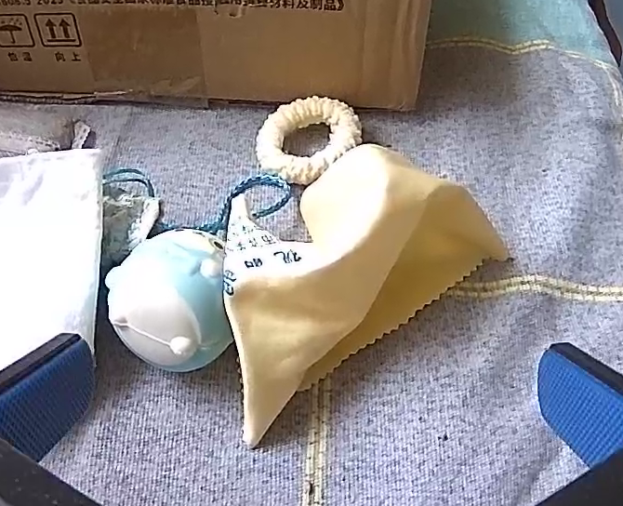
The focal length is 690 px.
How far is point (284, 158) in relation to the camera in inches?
11.58

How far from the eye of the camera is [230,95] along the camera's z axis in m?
0.317

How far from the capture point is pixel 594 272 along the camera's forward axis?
0.913 ft

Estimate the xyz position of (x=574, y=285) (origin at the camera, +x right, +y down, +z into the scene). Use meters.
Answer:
(0.109, 0.015, 0.273)

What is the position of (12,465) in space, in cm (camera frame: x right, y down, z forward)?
(-3.4, 2.5, 7.2)

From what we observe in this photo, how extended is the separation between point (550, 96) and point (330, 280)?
182 mm

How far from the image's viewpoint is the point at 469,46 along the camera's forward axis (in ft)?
1.180

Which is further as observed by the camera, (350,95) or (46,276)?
(350,95)

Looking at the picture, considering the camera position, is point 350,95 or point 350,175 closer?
point 350,175

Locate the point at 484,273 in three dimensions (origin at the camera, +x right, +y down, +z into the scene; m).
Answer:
(0.070, 0.009, 0.276)

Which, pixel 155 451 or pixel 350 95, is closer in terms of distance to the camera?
pixel 155 451

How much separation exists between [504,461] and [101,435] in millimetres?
139

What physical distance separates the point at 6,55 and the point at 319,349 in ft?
0.687

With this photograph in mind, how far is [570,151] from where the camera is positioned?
0.310 meters

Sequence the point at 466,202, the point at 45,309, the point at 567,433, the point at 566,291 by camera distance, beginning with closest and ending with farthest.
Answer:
the point at 567,433 → the point at 45,309 → the point at 466,202 → the point at 566,291

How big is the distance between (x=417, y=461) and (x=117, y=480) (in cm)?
10.2

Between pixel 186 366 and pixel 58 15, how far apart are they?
0.553 feet

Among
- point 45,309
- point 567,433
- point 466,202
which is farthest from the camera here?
point 466,202

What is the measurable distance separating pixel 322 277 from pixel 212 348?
4.3cm

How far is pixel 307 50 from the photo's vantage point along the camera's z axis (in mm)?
293

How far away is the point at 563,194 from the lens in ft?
0.967

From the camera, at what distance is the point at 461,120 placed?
32.3 centimetres

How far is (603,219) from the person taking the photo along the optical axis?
29.1 cm
